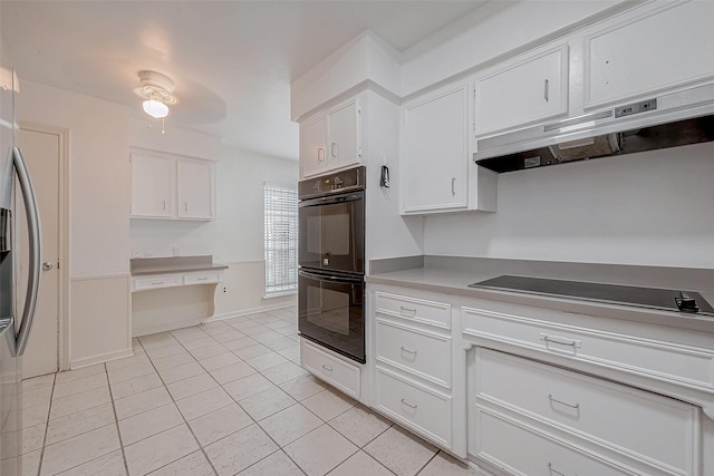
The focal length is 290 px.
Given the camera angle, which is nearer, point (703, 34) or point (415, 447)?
point (703, 34)

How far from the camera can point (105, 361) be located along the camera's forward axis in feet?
9.02

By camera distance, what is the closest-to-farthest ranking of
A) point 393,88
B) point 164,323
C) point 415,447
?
point 415,447 < point 393,88 < point 164,323

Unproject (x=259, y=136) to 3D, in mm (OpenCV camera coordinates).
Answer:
(-1298, -1349, 3807)

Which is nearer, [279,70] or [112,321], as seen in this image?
[279,70]

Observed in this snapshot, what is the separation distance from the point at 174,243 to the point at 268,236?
1327 mm

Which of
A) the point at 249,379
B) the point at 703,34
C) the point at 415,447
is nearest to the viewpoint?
the point at 703,34

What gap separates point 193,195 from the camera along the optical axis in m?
3.67

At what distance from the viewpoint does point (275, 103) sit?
2.89m

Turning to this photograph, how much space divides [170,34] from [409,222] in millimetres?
2089

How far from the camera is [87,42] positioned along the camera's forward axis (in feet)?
6.44

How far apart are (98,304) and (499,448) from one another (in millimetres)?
3477

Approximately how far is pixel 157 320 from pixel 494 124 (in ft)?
13.9

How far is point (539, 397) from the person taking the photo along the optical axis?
126 centimetres

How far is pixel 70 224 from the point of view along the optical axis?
2.61 meters

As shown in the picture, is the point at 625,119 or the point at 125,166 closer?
the point at 625,119

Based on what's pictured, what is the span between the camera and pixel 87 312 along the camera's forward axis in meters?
2.70

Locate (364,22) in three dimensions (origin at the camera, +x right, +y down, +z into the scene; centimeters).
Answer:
(5, -137, 182)

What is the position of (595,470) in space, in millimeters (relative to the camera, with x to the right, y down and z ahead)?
(935, 915, 1124)

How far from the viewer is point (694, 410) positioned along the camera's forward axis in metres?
0.96

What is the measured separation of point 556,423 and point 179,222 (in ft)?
13.8

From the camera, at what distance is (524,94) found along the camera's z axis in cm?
156

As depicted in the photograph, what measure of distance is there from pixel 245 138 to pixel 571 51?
141 inches
